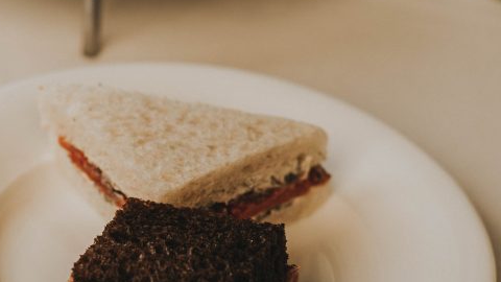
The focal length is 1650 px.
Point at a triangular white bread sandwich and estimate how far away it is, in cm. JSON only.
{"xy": [186, 151], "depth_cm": 50.3}
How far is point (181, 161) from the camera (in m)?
0.498
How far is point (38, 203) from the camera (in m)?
0.513
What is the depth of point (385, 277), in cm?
48.0
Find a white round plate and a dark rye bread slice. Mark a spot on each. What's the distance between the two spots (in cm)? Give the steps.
White round plate: at (34, 226), depth ≈ 50.4 cm
Dark rye bread slice: at (184, 267), depth ≈ 44.0 cm
Difference in the image plane ≈ 4.5 cm
Depth difference = 50.4 − 44.0 = 6.4 cm
Total distance = √(difference in the image plane² + depth difference²) = √(4.5² + 6.4²) = 7.8 cm
